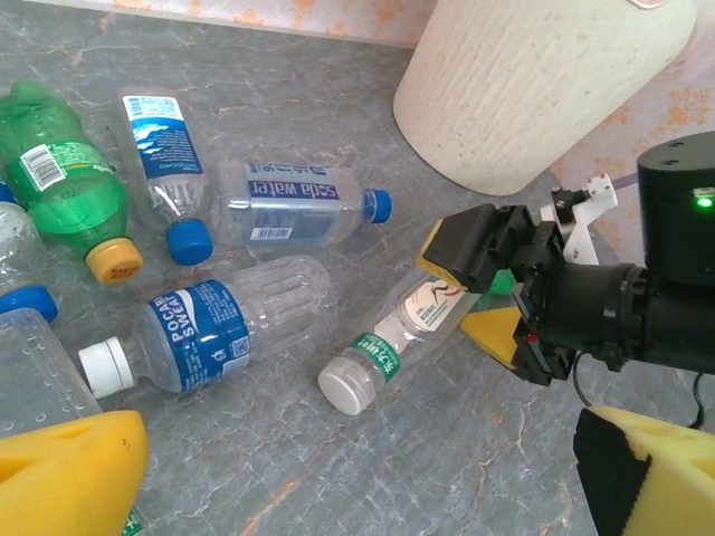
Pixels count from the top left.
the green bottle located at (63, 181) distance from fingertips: 27 centimetres
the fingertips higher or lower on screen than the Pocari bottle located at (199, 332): lower
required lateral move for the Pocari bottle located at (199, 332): left
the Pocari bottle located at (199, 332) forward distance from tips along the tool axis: 14 centimetres
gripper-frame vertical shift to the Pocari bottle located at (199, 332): 7 centimetres down
